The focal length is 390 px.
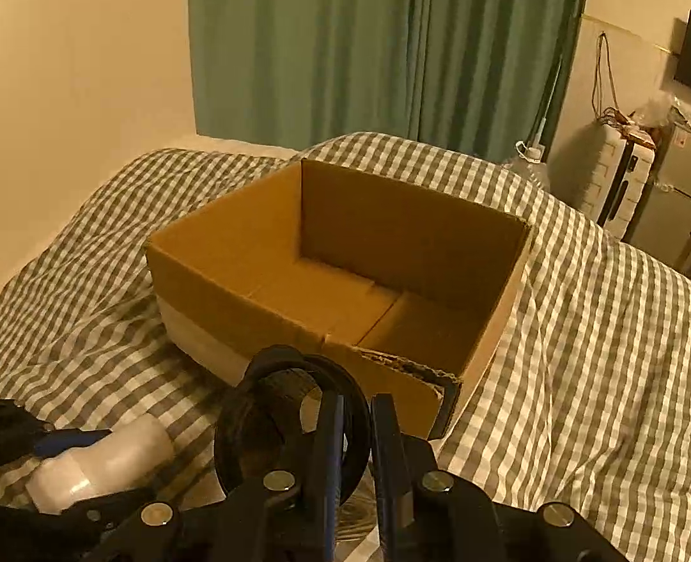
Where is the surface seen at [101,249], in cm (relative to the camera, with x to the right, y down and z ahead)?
(-34.3, -4.9, 48.0)

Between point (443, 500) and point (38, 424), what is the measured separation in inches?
8.97

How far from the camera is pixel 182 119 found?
87.6 centimetres

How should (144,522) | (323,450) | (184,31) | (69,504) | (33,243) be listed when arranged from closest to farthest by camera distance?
(144,522) < (323,450) < (69,504) < (33,243) < (184,31)

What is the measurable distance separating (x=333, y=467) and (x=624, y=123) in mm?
2079

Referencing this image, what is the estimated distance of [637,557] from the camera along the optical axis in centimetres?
18.5

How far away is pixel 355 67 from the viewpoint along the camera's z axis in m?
1.585

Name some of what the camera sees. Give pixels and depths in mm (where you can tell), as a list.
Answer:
- box [357,270]: 390 mm
- black tape roll [261,436]
- bottle [126,449]: 188 mm

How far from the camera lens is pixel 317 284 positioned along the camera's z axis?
37.9cm

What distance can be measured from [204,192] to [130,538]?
0.581 metres

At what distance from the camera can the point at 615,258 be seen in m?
0.417

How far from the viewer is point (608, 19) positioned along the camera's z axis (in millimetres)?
1363

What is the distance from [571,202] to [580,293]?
1.978 metres

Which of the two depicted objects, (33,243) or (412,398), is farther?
(33,243)

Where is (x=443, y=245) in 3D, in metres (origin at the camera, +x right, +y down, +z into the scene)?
(0.083, -0.030, 0.330)

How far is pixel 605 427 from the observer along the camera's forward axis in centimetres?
29.9

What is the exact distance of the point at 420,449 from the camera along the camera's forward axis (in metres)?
0.090

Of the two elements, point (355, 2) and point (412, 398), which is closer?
point (412, 398)
